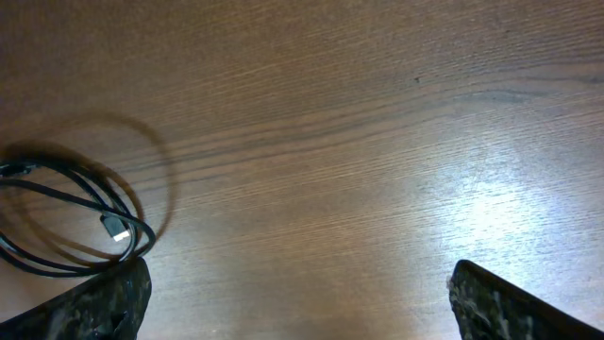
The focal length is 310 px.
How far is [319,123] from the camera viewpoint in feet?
0.771

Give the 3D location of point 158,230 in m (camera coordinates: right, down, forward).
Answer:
(-0.131, 0.058, 0.284)

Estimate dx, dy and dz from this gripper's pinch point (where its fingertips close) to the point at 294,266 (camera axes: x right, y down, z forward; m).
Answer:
(-0.004, 0.058, 0.195)

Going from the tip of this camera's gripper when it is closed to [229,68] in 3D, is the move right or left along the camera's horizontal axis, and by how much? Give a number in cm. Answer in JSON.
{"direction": "left", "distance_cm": 5.1}

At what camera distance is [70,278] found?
314 mm

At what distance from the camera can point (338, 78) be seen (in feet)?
0.726

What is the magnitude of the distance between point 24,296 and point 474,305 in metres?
0.436

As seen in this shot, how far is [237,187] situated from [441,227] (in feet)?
0.586

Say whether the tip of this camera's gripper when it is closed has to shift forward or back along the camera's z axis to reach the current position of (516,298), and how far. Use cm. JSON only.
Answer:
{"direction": "back", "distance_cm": 2.6}

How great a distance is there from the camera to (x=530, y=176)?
24.1 centimetres

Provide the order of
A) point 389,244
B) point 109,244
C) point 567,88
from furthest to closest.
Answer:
point 109,244
point 389,244
point 567,88

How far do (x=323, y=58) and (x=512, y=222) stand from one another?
0.210 metres

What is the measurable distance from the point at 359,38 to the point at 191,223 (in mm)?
209

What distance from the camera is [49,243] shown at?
0.298m

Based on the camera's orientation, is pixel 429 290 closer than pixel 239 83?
No

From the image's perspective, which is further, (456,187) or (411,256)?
(411,256)

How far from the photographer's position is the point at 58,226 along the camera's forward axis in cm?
28.9

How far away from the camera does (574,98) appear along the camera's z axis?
217 mm

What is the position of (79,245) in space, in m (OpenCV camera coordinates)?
(-0.215, 0.075, 0.297)

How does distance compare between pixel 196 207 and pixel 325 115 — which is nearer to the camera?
pixel 325 115

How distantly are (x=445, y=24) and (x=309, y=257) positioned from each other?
0.216 meters

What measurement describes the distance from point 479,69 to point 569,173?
116mm

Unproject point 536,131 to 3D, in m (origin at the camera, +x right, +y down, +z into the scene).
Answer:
(0.178, -0.028, 0.227)

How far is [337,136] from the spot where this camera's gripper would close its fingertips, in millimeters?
158

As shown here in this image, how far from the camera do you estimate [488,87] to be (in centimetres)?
21.7

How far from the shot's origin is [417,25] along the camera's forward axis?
8.06 inches

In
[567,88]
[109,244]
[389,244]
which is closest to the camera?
[567,88]
